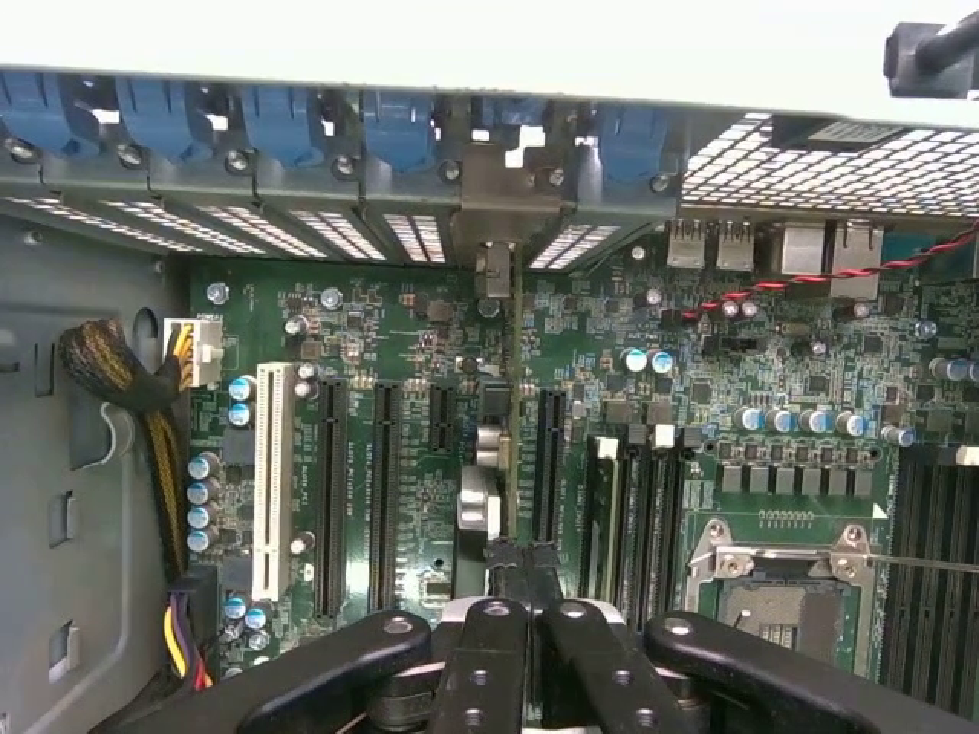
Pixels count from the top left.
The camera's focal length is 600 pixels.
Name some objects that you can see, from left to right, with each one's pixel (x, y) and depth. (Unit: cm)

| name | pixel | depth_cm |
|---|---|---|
| blue plastic clip | [42, 110] | 10.0 |
| blue plastic clip | [165, 116] | 10.1 |
| silver cylindrical capacitor | [198, 493] | 21.8 |
| silver cylindrical capacitor | [199, 540] | 21.9 |
| silver cylindrical capacitor | [205, 464] | 21.8 |
| silver cylindrical capacitor | [240, 389] | 21.7 |
| white expansion slot | [276, 381] | 21.1 |
| blue plastic clip | [285, 124] | 10.2 |
| black memory slot | [329, 583] | 22.6 |
| black expansion slot | [387, 412] | 22.2 |
| blue plastic clip | [398, 129] | 10.3 |
| black expansion slot | [552, 404] | 22.0 |
| blue plastic clip | [630, 138] | 10.4 |
| silver cylindrical capacitor | [634, 360] | 22.3 |
| silver cylindrical capacitor | [745, 418] | 22.4 |
| silver cylindrical capacitor | [779, 419] | 22.4 |
| silver cylindrical capacitor | [811, 421] | 22.4 |
| silver cylindrical capacitor | [849, 424] | 22.5 |
| silver cylindrical capacitor | [894, 435] | 23.0 |
| silver cylindrical capacitor | [944, 369] | 23.0 |

